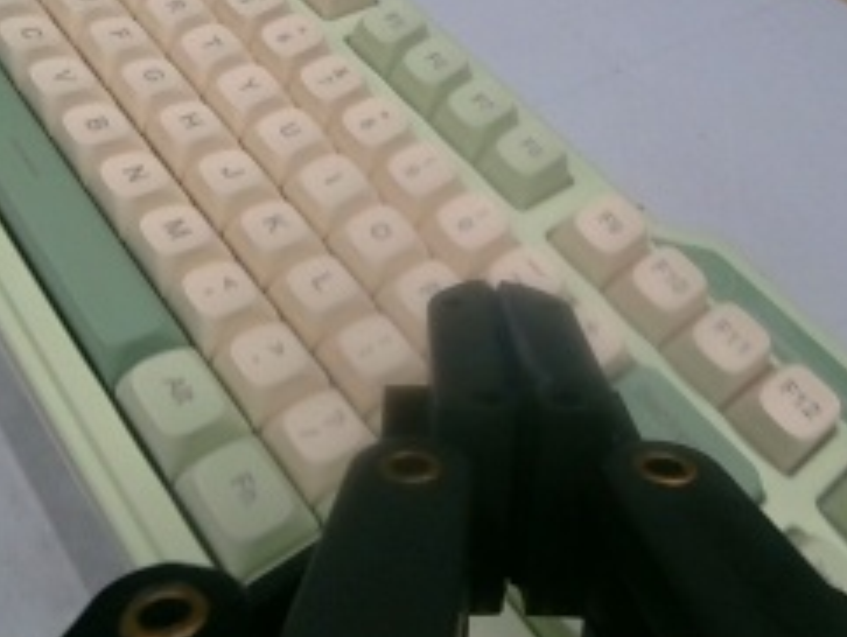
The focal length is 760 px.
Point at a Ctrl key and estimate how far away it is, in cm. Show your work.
Location: (253, 519)
Endpoints: (204, 534), (286, 480)
Span in the image = sqrt((286 - 204)^2 + (534 - 480)^2) = 98 px
Actual span: about 1.7 cm
Depth = focal length * actual span / span in the image = 760 * 1.7 / 98 = 13.2 cm
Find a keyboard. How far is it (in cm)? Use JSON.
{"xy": [222, 159], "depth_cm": 17.8}
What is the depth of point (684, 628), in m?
0.057
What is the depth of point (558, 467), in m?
0.079
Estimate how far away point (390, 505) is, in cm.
6.8
